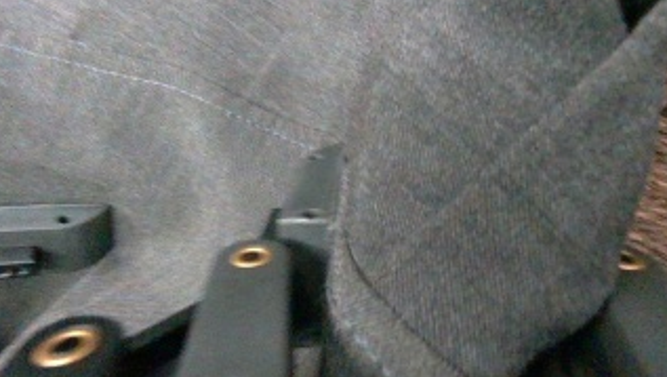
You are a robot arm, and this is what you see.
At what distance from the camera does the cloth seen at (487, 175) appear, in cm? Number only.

5.8

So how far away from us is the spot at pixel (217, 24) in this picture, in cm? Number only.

14.2

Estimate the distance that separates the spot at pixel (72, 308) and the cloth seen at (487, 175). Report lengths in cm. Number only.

12.9

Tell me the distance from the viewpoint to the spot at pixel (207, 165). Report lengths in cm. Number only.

12.9

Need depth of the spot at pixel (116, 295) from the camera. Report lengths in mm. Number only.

132

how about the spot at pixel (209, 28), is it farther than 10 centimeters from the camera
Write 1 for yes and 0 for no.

1

